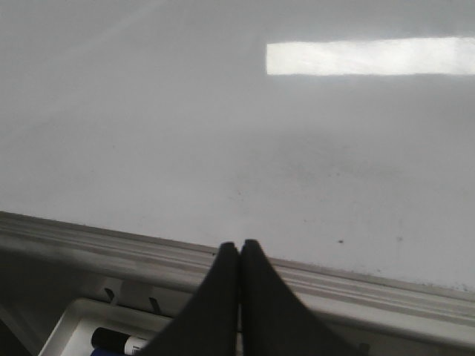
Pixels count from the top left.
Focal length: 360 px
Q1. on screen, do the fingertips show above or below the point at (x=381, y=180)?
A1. below

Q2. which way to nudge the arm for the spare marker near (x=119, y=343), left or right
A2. left

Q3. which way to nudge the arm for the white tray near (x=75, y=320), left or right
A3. left

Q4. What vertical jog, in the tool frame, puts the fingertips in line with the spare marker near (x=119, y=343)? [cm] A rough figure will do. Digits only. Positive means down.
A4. 16

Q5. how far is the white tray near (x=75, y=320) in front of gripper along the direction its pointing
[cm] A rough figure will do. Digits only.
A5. 15

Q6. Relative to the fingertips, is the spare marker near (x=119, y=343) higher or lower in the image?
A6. lower

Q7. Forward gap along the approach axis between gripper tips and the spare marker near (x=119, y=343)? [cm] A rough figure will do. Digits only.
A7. 13

